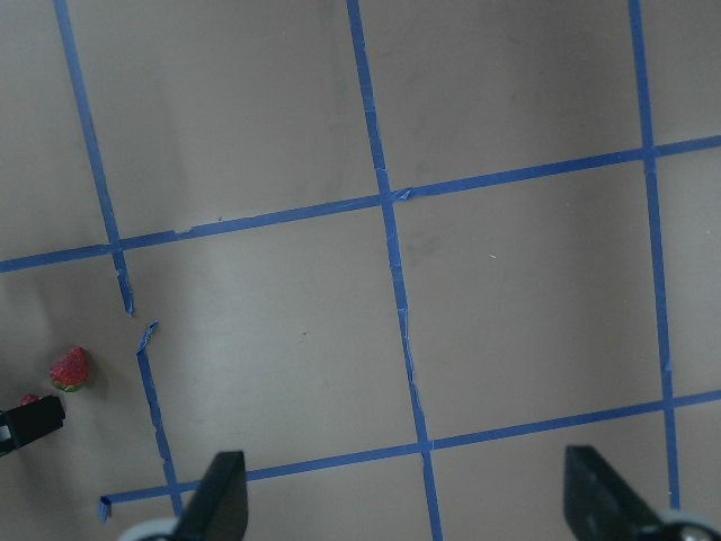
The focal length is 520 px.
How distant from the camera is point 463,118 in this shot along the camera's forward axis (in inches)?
17.77

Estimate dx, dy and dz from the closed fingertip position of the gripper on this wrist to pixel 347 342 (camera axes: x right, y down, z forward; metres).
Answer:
(-0.026, 0.006, 0.318)

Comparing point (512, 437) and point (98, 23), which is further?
point (512, 437)

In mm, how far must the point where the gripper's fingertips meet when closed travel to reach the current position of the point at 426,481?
372

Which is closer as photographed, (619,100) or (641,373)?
(619,100)

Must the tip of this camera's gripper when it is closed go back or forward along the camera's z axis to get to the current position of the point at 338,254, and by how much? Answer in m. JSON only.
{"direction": "forward", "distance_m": 0.306}

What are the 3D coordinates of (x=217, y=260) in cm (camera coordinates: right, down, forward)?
(-12.8, -1.0, 46.5)

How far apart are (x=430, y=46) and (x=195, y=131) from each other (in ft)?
0.70

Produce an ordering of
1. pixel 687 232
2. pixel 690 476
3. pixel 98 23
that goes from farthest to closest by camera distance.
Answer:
pixel 690 476, pixel 687 232, pixel 98 23

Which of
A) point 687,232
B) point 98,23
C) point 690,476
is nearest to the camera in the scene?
point 98,23

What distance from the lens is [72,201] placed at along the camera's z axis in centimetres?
45.5

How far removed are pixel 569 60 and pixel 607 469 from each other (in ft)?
1.34

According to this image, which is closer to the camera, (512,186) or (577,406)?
(512,186)

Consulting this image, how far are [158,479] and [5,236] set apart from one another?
0.26 meters

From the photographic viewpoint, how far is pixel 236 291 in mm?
469

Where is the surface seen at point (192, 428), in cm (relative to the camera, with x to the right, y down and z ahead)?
(-15.9, 14.6, 48.7)

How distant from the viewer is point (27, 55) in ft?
1.43

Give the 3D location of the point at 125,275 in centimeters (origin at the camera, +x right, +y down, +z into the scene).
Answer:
(-21.1, 0.3, 46.6)

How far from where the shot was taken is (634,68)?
44.7 cm

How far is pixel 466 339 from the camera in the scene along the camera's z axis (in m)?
0.48

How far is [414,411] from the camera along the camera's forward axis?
48.9 centimetres

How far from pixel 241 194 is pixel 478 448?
321 mm

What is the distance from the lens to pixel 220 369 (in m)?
0.48

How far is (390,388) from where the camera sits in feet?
1.59

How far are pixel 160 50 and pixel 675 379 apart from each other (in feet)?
1.80

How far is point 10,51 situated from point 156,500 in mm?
420

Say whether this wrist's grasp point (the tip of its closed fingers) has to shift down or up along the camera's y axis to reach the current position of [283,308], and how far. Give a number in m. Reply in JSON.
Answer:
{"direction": "up", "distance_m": 0.025}
